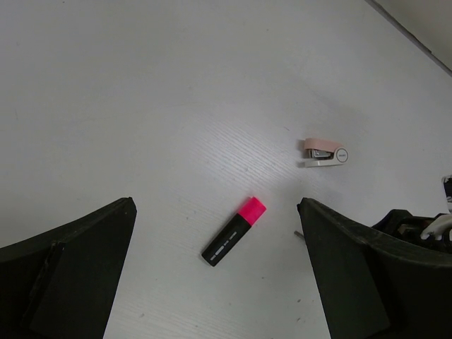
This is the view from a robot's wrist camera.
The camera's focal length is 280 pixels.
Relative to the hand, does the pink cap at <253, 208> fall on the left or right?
Right
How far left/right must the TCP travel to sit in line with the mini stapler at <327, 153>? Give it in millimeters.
151 millimeters right
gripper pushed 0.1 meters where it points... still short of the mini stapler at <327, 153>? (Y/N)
Y
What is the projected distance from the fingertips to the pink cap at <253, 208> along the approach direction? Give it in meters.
0.115 meters
